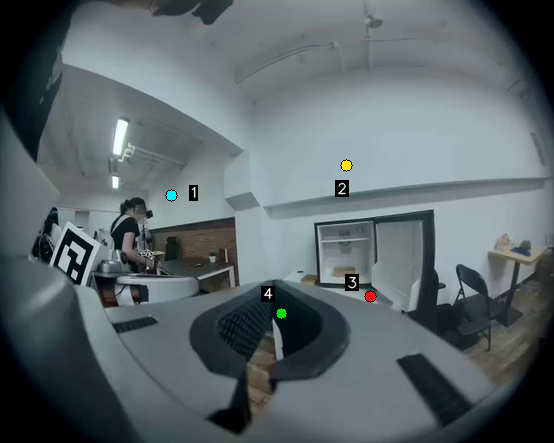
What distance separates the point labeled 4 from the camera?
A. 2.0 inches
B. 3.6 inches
B
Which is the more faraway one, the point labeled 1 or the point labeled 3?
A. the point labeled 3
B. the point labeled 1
B
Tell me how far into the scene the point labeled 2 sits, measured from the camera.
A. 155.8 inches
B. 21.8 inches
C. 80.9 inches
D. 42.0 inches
D
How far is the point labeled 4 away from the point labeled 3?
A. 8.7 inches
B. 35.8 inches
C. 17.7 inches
B
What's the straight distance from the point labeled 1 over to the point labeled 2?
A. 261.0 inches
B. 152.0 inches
B
